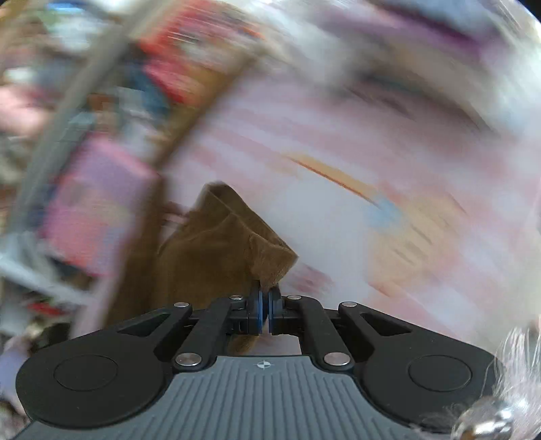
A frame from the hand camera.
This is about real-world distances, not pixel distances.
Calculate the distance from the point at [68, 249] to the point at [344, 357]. About 69.3 cm.
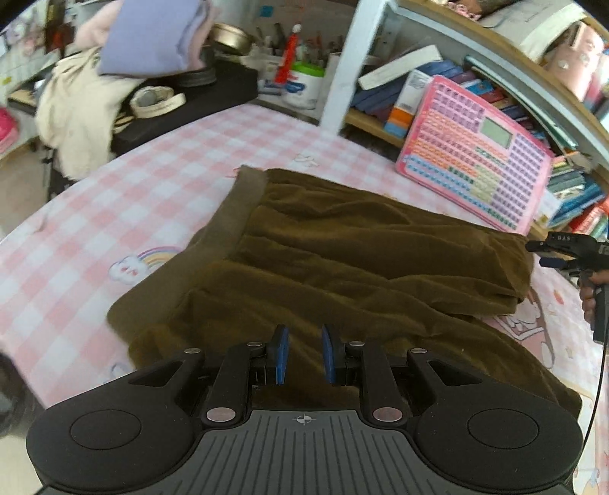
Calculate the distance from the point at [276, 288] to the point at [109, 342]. About 13.5 cm.
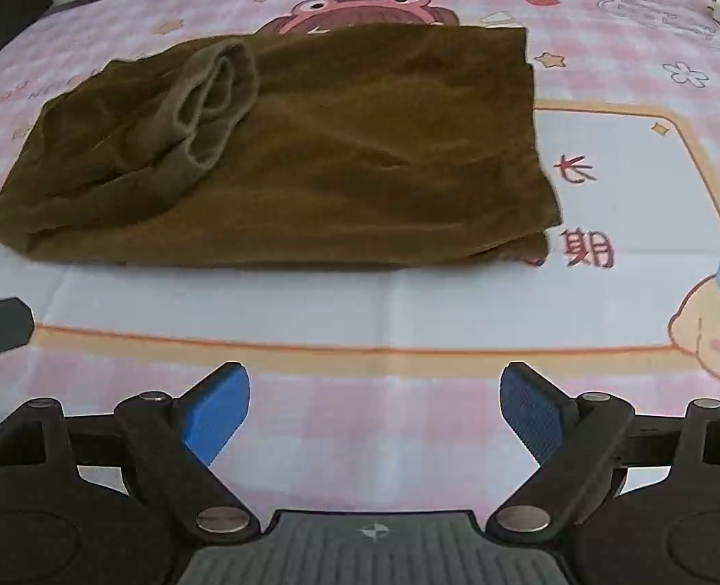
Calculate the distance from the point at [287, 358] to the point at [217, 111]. About 17.5 cm.
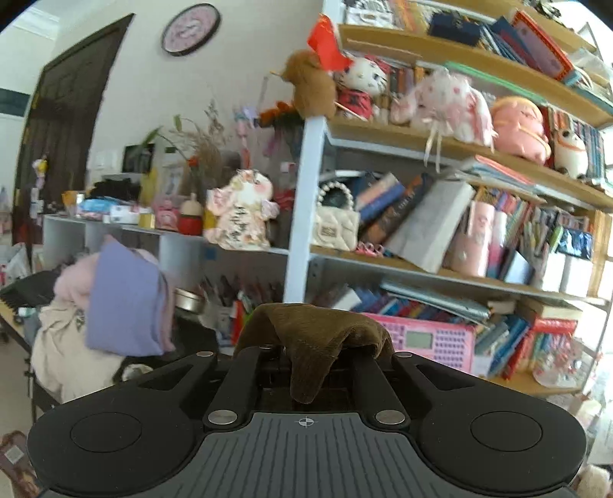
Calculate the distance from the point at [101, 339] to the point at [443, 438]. About 60.4 cm.
